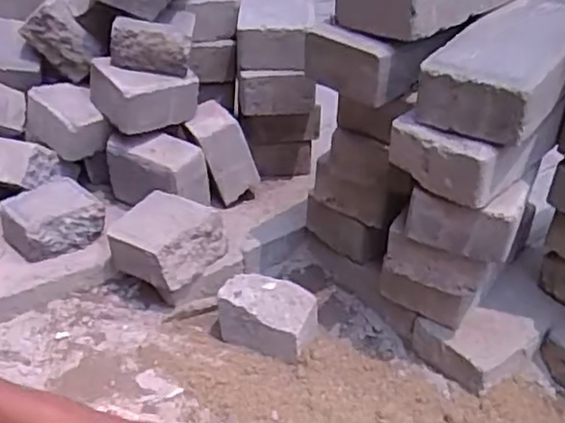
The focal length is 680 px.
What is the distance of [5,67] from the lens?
92.3 cm

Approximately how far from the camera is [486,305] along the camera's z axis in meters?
0.818

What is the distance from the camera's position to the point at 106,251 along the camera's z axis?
0.881m

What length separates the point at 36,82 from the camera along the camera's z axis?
35.87 inches

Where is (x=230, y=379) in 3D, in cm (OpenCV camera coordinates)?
(-6.0, 19.3, 78.4)

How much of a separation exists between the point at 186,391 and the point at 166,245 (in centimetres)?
17.0

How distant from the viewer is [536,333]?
776 mm

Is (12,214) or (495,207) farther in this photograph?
(12,214)

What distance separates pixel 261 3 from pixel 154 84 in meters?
0.207

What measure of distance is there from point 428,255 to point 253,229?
28.5 centimetres

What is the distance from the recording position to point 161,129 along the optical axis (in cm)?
89.3

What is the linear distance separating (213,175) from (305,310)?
237mm

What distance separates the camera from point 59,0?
90.7cm

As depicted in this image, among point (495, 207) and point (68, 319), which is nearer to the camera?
point (495, 207)

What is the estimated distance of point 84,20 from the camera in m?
0.898

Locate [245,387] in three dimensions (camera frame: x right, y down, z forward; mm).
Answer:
(-42, 201, 778)

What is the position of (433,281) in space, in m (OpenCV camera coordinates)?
(0.162, 0.075, 0.742)

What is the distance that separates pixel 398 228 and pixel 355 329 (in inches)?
6.99

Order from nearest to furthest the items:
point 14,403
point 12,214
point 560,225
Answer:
point 14,403, point 560,225, point 12,214

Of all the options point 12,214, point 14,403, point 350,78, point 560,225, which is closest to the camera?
point 14,403

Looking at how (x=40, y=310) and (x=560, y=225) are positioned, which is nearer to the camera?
(x=560, y=225)

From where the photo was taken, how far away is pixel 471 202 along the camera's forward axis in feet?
2.114

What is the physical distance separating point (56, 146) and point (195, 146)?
19.1 cm
